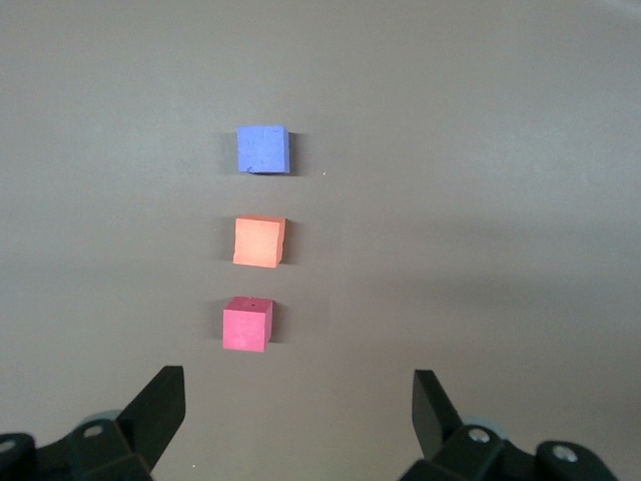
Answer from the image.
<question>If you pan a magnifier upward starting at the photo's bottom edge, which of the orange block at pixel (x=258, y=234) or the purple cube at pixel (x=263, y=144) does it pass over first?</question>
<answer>the orange block</answer>
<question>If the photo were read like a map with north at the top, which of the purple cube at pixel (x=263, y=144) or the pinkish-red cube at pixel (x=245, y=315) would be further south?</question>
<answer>the pinkish-red cube</answer>
